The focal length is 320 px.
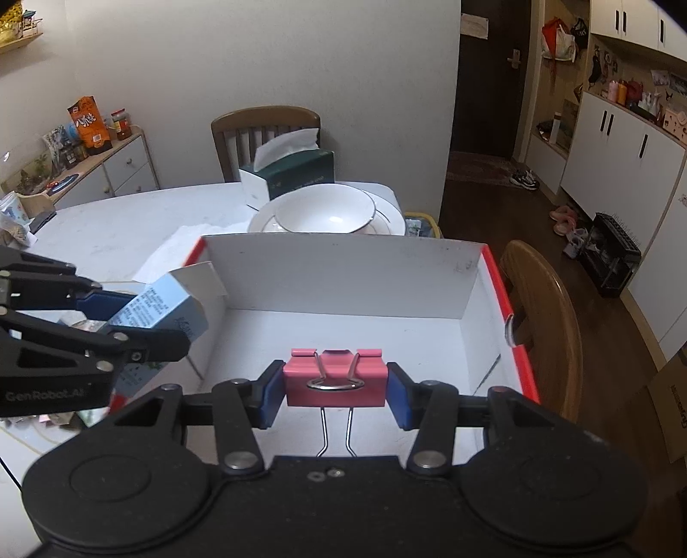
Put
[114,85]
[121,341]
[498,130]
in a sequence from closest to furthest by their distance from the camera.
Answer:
1. [121,341]
2. [114,85]
3. [498,130]

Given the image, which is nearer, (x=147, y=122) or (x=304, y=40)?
(x=304, y=40)

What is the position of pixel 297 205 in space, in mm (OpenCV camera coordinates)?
(-48, -108, 381)

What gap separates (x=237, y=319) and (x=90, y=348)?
25.0 cm

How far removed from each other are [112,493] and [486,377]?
0.877 feet

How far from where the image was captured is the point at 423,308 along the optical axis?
336 millimetres

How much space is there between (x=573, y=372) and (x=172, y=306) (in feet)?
1.138

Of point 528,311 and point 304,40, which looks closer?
point 528,311

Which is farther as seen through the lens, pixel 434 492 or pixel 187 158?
pixel 187 158

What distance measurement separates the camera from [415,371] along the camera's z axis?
0.303m

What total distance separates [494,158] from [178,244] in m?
2.976

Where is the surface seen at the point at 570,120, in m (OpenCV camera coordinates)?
(1.742, -1.283, 1.637)

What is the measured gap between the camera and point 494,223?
1.832 metres

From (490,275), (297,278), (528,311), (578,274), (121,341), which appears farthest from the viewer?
(578,274)

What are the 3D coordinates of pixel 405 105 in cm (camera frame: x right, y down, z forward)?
(25.3, -69.3, 101.9)

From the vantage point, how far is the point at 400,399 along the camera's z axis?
0.108 metres

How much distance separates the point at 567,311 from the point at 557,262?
1.640 meters

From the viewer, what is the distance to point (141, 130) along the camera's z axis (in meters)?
1.065

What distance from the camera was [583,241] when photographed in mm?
1526

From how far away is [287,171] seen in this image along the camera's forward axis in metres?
0.475

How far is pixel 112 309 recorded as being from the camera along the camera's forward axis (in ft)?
0.508

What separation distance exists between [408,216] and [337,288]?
3.660 feet

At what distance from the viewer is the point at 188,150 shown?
116.4 cm
